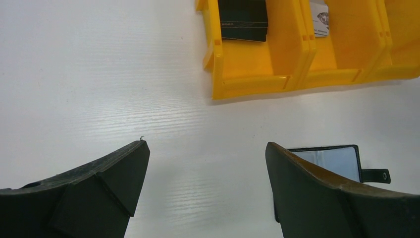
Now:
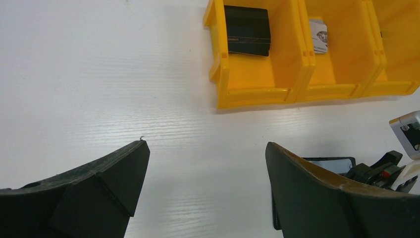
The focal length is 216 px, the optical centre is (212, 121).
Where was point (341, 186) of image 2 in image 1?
on the gripper
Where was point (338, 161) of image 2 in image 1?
[340, 151]
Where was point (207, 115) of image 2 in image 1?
[202, 106]
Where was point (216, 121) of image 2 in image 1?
[211, 113]
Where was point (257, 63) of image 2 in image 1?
[254, 49]
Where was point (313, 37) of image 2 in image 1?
[314, 20]
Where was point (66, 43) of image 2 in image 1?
[47, 34]
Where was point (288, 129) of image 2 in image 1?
[287, 118]
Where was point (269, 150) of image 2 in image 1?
on the gripper
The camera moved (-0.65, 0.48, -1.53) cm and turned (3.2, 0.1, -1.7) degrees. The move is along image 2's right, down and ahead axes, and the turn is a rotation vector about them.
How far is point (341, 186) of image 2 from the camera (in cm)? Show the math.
In image 1: it moves with the camera, so can't triangulate
Depth by eye ~ 7.1 cm
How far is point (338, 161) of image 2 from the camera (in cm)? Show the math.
In image 1: (340, 151)
Lens distortion: small
With the camera's turn undone = (340, 151) rotated by (-3.2, -0.1, 1.7) degrees = (340, 167)
Shift in y = 167 - 161 = 6 px, too small to triangulate
Depth by eye ~ 35.2 cm
